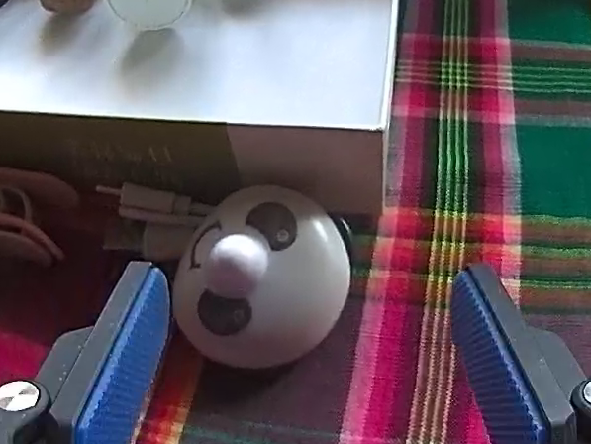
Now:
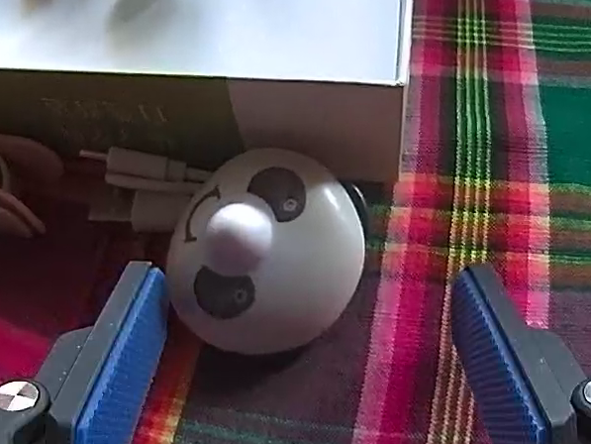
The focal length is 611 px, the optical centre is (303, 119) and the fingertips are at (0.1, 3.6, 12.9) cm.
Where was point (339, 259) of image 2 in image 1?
[327, 284]
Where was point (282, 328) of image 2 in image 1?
[275, 345]
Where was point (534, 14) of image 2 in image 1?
[513, 56]
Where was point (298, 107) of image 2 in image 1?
[291, 149]
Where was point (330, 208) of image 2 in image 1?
[319, 238]
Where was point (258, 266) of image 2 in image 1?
[255, 290]
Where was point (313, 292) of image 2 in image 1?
[303, 313]
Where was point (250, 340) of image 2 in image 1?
[247, 356]
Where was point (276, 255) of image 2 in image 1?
[270, 280]
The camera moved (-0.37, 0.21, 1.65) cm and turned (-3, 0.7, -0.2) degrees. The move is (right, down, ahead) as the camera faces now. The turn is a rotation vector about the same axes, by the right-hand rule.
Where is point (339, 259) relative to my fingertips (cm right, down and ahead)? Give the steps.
Same point in image 1: (327, 284)
Lens distortion: small
Without the rotation = (327, 284) rotated by (3, -0.7, 0.2) degrees = (319, 250)
Disparity in x = 319 - 339 = -20 px
Pixels from centre = 319 - 303 = 16 px
Depth = (focal length * move right - pixels from centre * move ahead) / disparity = (611 * (-0.37) - 16 * 1.65) / (-20) = (-226.07 - 26.4) / (-20) = -252.47 / (-20) = 12.6 cm
Right of the camera = (x - centre x) * depth / focal length = (339 - 303) * 12.6 / 611 = 0.7 cm
Down from the camera = (y - centre y) * depth / focal length = (259 - 119) * 12.6 / 611 = 2.9 cm
From the fingertips = (right, down, depth) - fingertips = (0.7, 2.9, 12.6) - (0.1, 3.6, 12.9) = (0.6, -0.7, -0.3) cm
Would closing now pinch that exact spot? yes
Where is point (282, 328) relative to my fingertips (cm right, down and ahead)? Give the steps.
Same point in image 1: (275, 345)
Lens distortion: too large to triangulate
Depth ≈ 11.8 cm
Right of the camera ≈ -0.4 cm
Down from the camera ≈ 4.2 cm
From the fingertips = (right, down, depth) - fingertips = (-0.4, 4.2, 11.8) - (0.1, 3.6, 12.9) = (-0.5, 0.6, -1.1) cm
Would closing now pinch that exact spot? yes
